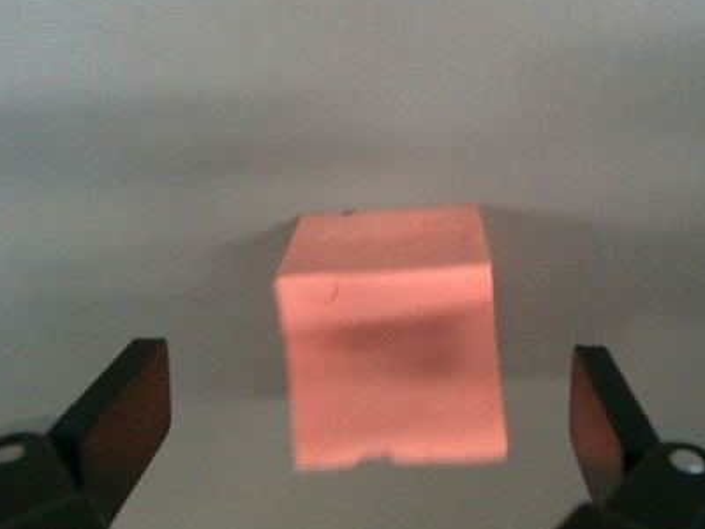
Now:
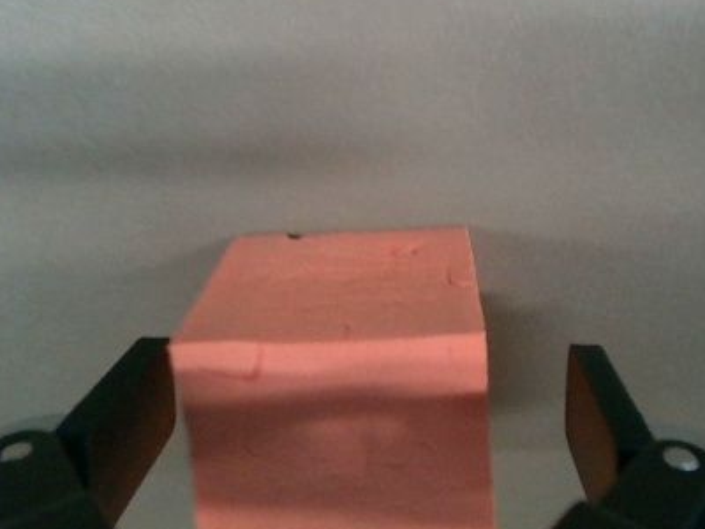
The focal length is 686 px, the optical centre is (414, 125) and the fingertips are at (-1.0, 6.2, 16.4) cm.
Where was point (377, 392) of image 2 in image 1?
[416, 310]
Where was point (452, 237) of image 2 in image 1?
[465, 210]
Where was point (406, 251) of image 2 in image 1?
[432, 220]
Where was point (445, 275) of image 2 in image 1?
[461, 235]
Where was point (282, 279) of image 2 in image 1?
[343, 240]
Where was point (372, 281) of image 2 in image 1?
[408, 240]
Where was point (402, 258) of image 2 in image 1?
[429, 225]
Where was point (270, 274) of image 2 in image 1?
[333, 237]
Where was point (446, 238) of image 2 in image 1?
[461, 211]
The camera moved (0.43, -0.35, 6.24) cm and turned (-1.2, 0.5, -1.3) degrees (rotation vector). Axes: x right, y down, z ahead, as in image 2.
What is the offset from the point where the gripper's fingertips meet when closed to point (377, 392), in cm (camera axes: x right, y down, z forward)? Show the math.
Same point in image 1: (416, 310)
Lens distortion: small
With the camera's turn undone = (416, 310) rotated by (1.2, -0.5, 1.3) degrees = (406, 295)
Disparity in y = 295 − 392 = -97 px
Pixels from centre = 295 − 125 = 170 px
Depth = (focal length × move down − pixels from centre × move ahead) ÷ disparity = (686 × (-0.35) − 170 × 6.24) ÷ (-97) = (-240.1 − 1060.8) ÷ (-97) = -1300.9 ÷ (-97) = 13.4 cm
Right of the camera = (x − centre x) × depth ÷ focal length = (377 − 414) × 13.4 ÷ 686 = -0.7 cm
Down from the camera = (y − centre y) × depth ÷ focal length = (392 − 125) × 13.4 ÷ 686 = 5.2 cm
Offset = (right, down, depth) − fingertips = (-0.7, 5.2, 13.4) − (-1.0, 6.2, 16.4) = (0.3, -1.0, -3.0) cm
If I closed now, would that point be between the fingertips? maybe
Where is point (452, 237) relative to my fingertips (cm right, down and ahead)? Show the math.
Same point in image 1: (465, 210)
Lens distortion: small
With the camera's turn undone = (465, 210) rotated by (1.2, -0.5, 1.3) degrees = (457, 196)
Disparity in y = 196 − 237 = -41 px
Pixels from centre = 196 − 125 = 71 px
Depth = (focal length × move down − pixels from centre × move ahead) ÷ disparity = (686 × (-0.35) − 71 × 6.24) ÷ (-41) = (-240.1 − 443.04) ÷ (-41) = -683.14 ÷ (-41) = 16.7 cm
Right of the camera = (x − centre x) × depth ÷ focal length = (452 − 414) × 16.7 ÷ 686 = 0.9 cm
Down from the camera = (y − centre y) × depth ÷ focal length = (237 − 125) × 16.7 ÷ 686 = 2.7 cm
Offset = (right, down, depth) − fingertips = (0.9, 2.7, 16.7) − (-1.0, 6.2, 16.4) = (1.9, -3.5, 0.3) cm
If I closed now, would that point be between the fingertips? no
